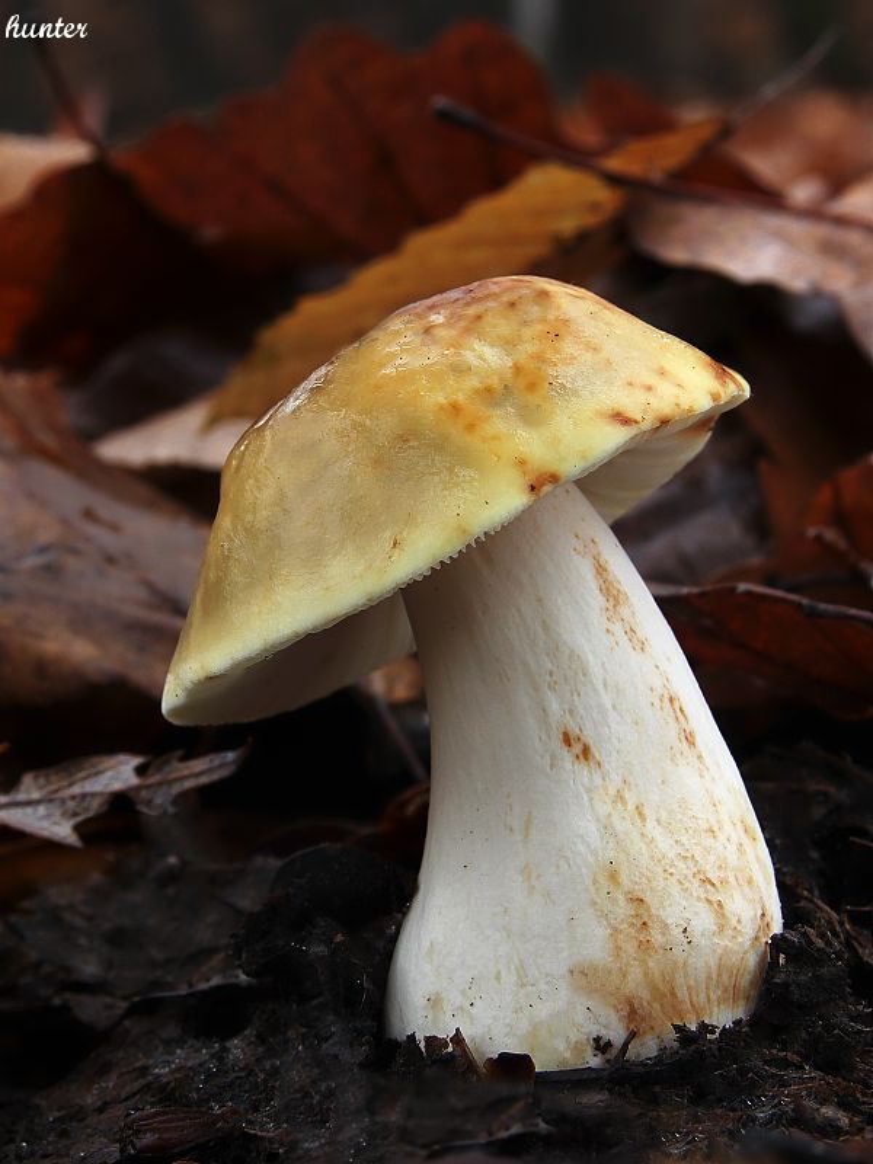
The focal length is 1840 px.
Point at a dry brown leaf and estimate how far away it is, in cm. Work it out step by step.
Position in the image: (451, 264)
Endpoints: (220, 390), (713, 120)
Apparent size = √((713 - 220)² + (390 - 120)²) = 562 px
Actual size ≈ 9.7 cm
Depth = focal length · actual size / apparent size = 1840 · 9.7 / 562 = 31.8 cm
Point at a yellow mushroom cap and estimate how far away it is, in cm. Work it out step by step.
Position in the image: (421, 476)
Endpoints: (168, 677), (643, 323)
Apparent size = √((643 - 168)² + (677 - 323)²) = 592 px
Actual size ≈ 6.0 cm
Depth = focal length · actual size / apparent size = 1840 · 6.0 / 592 = 18.6 cm
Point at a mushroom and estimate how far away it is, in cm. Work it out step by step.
Position in the image: (508, 655)
Endpoints: (403, 312), (636, 1057)
Apparent size = √((636 - 403)² + (1057 - 312)²) = 781 px
Actual size ≈ 8.3 cm
Depth = focal length · actual size / apparent size = 1840 · 8.3 / 781 = 19.6 cm
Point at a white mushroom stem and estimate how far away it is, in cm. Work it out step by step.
Position in the image: (571, 809)
Endpoints: (536, 504), (601, 1058)
Apparent size = √((601 - 536)² + (1058 - 504)²) = 558 px
Actual size ≈ 6.1 cm
Depth = focal length · actual size / apparent size = 1840 · 6.1 / 558 = 20.1 cm
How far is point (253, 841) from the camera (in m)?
0.257
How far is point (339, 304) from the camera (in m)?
0.316
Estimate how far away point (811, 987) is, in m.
0.195
